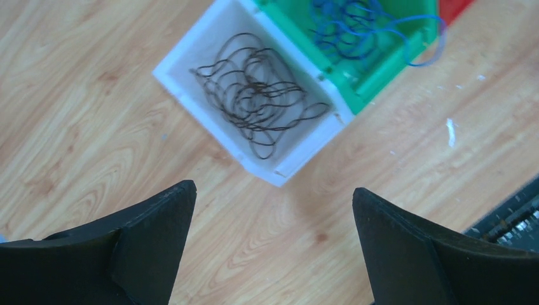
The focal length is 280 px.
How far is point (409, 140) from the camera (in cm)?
34.0
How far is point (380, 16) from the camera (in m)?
0.313
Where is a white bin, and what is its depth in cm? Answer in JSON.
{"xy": [232, 17], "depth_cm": 27.8}
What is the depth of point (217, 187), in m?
0.367
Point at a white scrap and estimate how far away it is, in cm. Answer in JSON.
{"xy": [450, 121], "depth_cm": 33.3}
